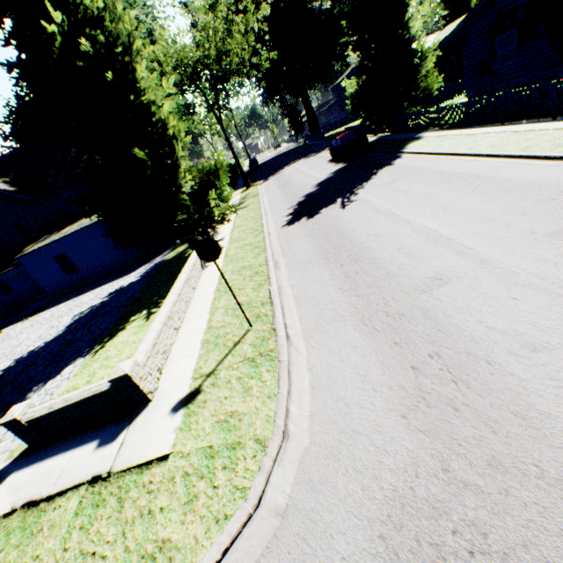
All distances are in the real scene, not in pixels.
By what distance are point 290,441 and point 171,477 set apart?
183 cm

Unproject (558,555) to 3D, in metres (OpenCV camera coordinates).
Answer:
(2.17, 2.15, 2.21)

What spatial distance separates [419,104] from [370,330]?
2243 centimetres

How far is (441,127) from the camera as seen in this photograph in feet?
58.6

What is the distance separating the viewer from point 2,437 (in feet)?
22.9

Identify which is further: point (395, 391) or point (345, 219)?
point (345, 219)

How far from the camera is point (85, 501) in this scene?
168 inches

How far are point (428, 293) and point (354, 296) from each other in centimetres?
150

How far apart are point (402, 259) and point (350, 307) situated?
77.8 inches

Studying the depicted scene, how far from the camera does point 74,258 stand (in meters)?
19.4

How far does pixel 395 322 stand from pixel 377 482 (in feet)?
8.76

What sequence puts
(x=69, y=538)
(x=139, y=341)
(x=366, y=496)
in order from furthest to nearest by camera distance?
(x=139, y=341) → (x=69, y=538) → (x=366, y=496)

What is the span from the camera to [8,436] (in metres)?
6.89

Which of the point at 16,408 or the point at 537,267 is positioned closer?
the point at 537,267

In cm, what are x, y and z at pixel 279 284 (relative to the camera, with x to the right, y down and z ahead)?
(-6, 9, 823)

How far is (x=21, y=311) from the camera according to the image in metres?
20.8

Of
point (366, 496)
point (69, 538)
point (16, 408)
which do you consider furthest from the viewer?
point (16, 408)

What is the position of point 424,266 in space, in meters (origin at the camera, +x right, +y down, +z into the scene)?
(3.14, -0.34, 6.18)

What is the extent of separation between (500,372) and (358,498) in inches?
92.4

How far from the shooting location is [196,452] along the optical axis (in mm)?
4242

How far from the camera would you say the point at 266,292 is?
7.85 metres

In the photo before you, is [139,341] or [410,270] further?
[139,341]

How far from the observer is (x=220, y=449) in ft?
13.6
